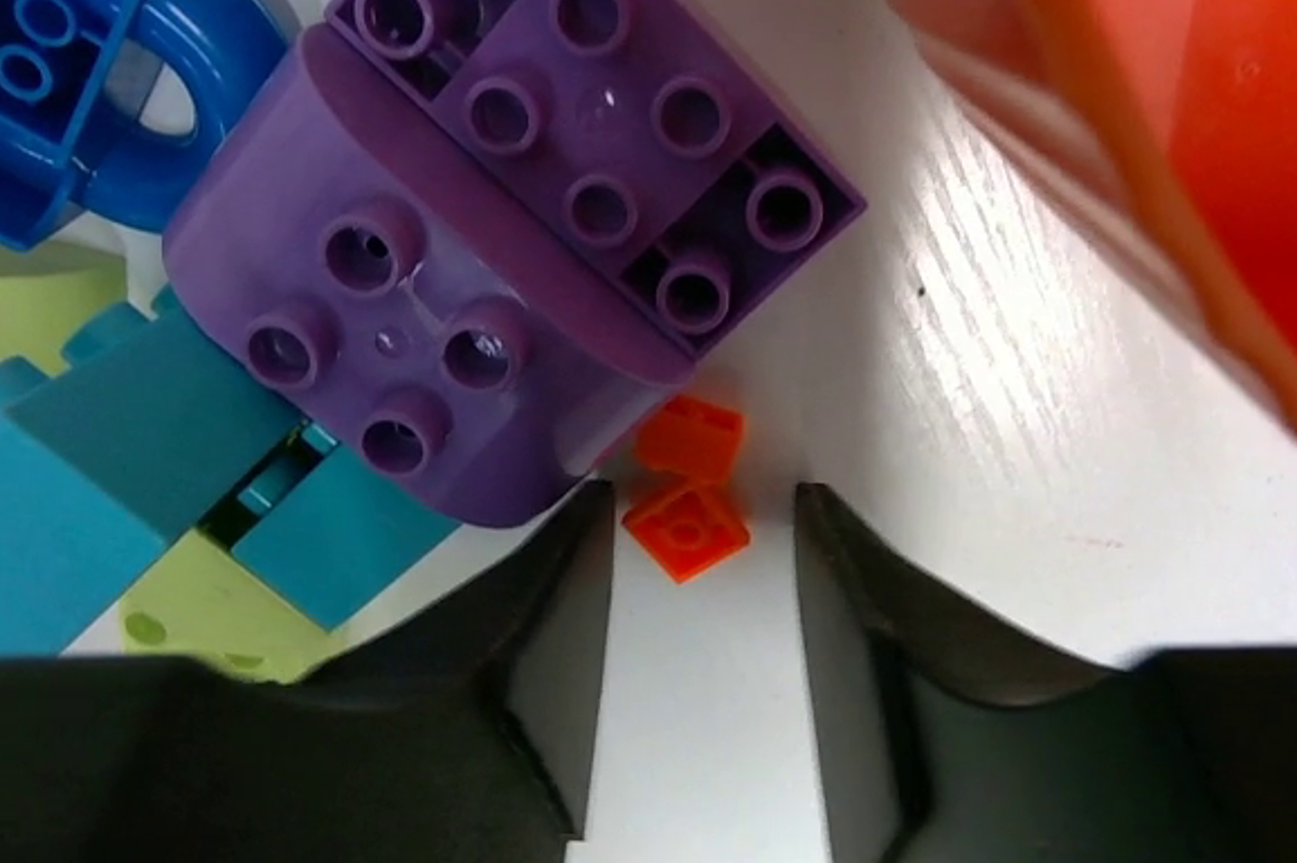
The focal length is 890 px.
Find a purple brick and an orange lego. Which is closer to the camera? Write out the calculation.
Purple brick: pixel (345, 248), depth ≈ 9.5 cm
Orange lego: pixel (684, 524), depth ≈ 15.0 cm
Depths: 9.5 < 15.0
Closer to the camera: purple brick
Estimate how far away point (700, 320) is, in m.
0.114
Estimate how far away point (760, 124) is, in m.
0.106
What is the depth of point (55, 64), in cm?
10.8
